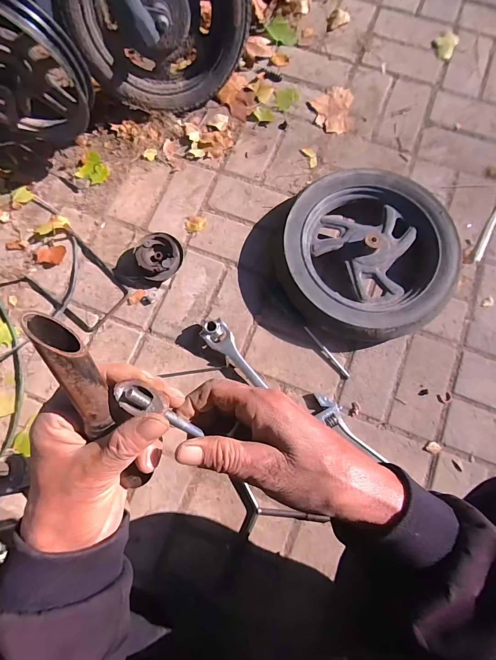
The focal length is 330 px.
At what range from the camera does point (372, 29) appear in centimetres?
85.4

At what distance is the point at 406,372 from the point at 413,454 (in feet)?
0.506

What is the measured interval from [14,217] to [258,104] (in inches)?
24.71

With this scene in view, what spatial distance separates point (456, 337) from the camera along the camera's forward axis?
2.209ft

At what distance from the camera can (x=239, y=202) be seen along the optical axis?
2.438 ft

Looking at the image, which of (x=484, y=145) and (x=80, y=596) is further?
(x=484, y=145)

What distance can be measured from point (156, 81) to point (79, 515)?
859 millimetres

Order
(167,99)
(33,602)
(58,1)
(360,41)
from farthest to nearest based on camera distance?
(360,41)
(167,99)
(58,1)
(33,602)

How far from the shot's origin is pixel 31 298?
2.286ft

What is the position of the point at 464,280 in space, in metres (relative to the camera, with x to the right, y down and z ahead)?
(0.458, -0.104, 0.697)

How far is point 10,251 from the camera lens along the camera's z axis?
0.717m

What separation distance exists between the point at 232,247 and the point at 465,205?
530mm

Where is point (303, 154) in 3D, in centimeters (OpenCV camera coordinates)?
(13.0, -41.3, 77.2)

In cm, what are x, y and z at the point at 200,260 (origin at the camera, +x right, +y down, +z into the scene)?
(-10.2, -14.9, 70.2)

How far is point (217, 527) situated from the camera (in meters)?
0.602

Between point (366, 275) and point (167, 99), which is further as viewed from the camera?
point (167, 99)

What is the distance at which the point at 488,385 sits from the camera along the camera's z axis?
0.648m

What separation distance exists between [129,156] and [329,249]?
0.518m

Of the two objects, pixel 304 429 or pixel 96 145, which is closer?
pixel 304 429

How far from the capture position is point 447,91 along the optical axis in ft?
2.654

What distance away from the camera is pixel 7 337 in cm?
67.2

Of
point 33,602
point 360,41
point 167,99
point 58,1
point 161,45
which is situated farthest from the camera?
point 360,41

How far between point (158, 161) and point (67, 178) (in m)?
0.214
